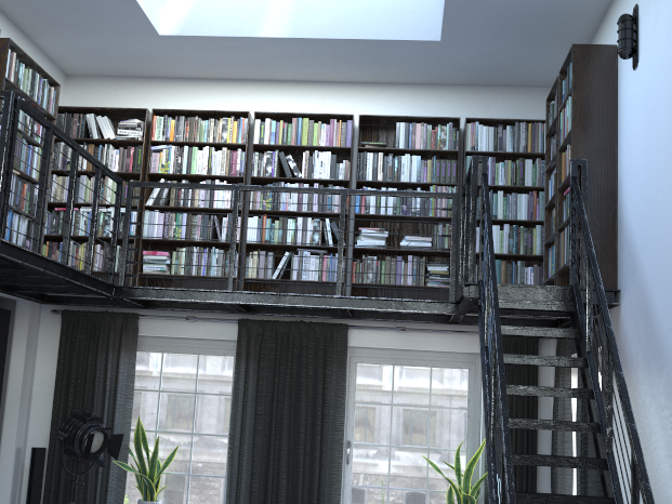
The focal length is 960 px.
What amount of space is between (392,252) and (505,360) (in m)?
2.71

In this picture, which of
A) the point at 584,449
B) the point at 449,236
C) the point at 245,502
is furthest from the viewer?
the point at 245,502

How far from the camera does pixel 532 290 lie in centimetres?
599

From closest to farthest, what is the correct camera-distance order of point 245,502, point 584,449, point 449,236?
1. point 584,449
2. point 449,236
3. point 245,502

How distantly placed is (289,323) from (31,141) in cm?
255

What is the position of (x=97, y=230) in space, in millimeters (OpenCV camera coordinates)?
(-2033, -180, 8139)

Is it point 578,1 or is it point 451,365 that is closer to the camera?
point 578,1

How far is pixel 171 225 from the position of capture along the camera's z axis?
8.11m

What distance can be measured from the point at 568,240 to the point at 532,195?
5.49 feet

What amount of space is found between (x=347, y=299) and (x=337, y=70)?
2.13 m

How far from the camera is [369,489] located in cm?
807

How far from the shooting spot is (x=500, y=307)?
19.3 ft

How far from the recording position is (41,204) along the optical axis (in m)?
5.85

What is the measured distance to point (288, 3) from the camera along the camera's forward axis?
7.52 metres

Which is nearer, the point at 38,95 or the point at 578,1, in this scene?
the point at 578,1

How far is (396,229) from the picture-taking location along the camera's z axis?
27.0 feet

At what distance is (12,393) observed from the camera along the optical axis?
799 centimetres

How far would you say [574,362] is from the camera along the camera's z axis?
5.44 m

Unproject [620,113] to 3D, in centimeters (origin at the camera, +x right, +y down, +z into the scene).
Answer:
(182, -89, 615)

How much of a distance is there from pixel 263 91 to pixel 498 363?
4.55m

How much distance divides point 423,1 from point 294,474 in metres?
3.93

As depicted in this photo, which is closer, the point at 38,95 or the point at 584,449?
the point at 584,449

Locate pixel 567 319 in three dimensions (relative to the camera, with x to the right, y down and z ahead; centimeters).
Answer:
(181, 53, 757)
